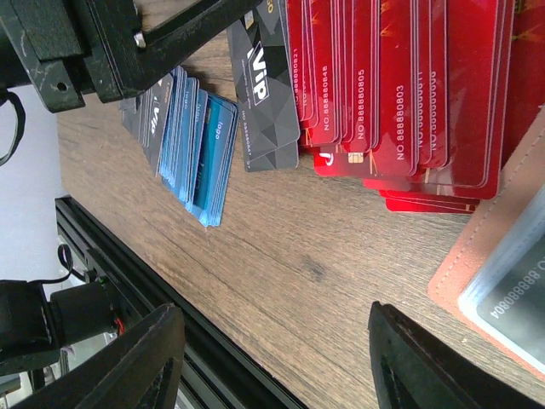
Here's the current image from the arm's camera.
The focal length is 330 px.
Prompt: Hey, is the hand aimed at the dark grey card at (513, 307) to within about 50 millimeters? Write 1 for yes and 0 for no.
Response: 0

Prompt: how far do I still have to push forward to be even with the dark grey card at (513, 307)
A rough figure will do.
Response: 7 millimeters

